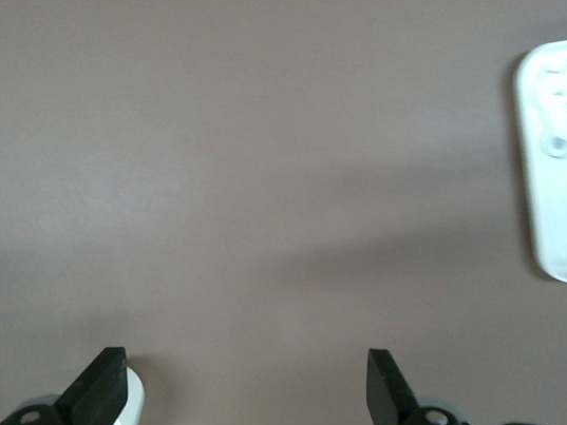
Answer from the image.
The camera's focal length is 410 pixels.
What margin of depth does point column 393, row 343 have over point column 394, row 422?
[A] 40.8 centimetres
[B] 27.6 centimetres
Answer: B
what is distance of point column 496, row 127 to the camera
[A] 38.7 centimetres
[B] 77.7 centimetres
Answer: A
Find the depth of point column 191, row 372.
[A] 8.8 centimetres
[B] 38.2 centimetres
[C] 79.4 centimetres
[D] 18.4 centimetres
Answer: B
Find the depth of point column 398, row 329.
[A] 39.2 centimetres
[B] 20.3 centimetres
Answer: A
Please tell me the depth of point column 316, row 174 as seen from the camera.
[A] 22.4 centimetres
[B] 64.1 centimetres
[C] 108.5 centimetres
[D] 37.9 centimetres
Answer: D
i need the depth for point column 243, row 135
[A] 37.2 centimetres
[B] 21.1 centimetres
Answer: A
